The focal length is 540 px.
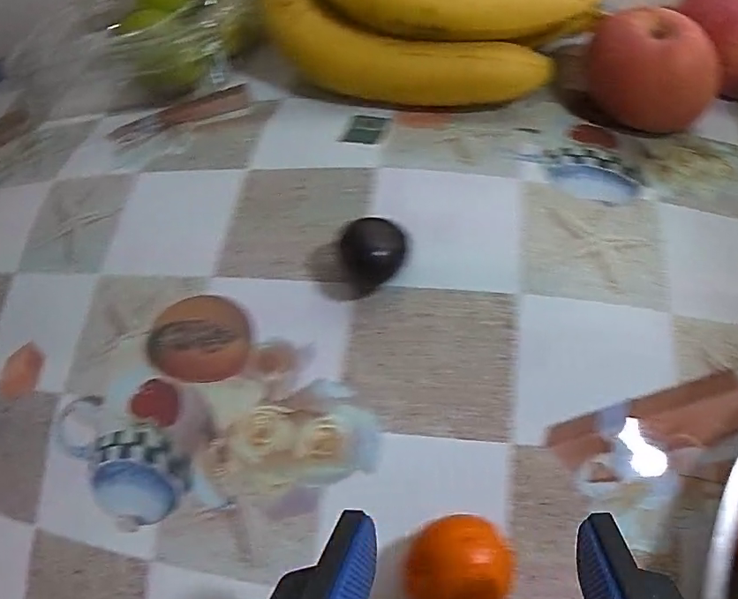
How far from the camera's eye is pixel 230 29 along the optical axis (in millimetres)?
293

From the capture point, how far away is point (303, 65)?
0.279m

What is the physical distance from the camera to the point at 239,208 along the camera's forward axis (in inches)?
10.12

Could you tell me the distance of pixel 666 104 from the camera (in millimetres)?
229

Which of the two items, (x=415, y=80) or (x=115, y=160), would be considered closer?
(x=415, y=80)

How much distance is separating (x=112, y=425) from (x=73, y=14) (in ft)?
1.118

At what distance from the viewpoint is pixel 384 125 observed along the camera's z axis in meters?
0.273

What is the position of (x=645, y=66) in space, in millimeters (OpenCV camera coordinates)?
(127, -120, 223)

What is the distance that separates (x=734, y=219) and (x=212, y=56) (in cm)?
30.5

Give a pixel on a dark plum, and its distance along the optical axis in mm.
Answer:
(374, 252), 209 mm

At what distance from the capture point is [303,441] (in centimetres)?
19.8

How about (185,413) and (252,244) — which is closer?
(185,413)

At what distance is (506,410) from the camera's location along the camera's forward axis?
0.634 feet

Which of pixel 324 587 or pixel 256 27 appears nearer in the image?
pixel 324 587

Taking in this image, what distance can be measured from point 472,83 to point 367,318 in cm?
13.4

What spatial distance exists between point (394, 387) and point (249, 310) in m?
0.072

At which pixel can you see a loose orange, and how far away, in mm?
(460,572), 139 mm

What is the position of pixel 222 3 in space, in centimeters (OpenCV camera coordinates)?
(-9.3, -17.7, 28.2)

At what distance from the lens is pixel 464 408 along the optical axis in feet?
0.643
